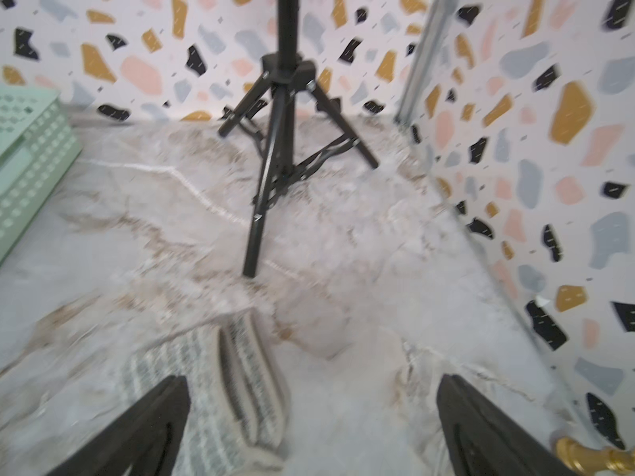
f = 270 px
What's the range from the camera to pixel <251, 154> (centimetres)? approx. 44.0 centimetres
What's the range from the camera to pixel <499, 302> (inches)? approx. 13.1 inches
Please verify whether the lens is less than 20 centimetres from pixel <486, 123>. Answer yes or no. no
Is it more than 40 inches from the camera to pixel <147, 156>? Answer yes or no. no
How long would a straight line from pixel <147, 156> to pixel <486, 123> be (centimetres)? approx. 52.5 centimetres
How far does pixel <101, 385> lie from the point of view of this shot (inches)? approx. 9.6 inches
